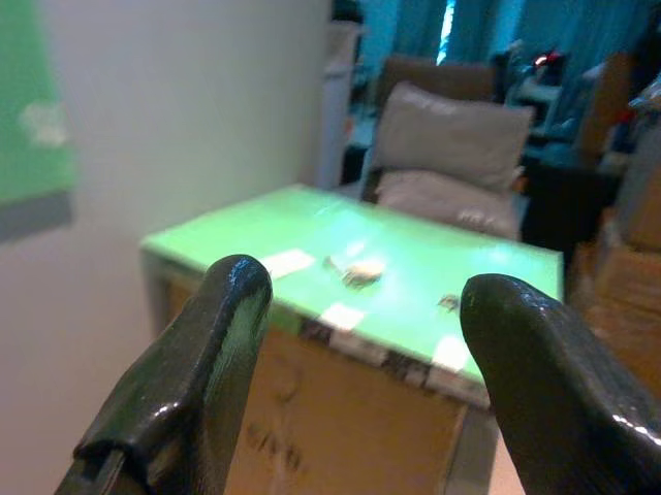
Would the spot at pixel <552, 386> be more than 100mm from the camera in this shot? No.
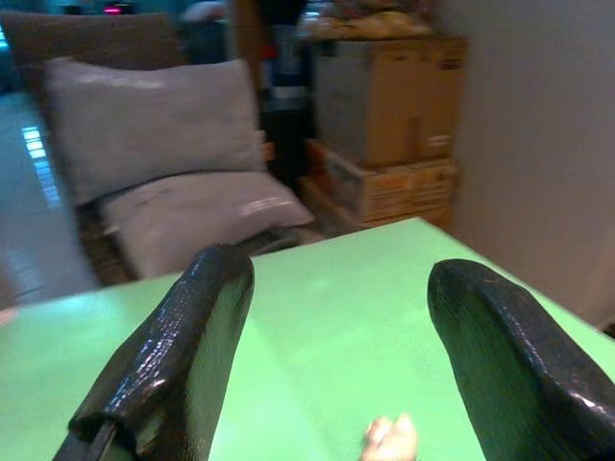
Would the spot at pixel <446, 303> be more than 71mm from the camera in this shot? Yes.
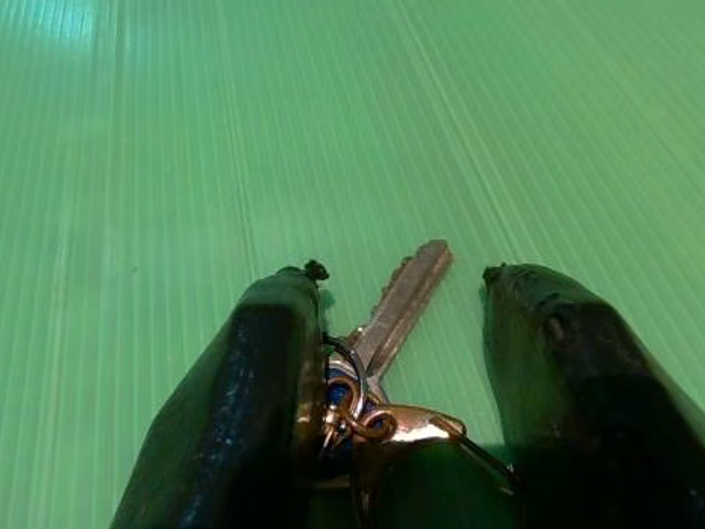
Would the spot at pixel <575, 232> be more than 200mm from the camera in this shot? No.
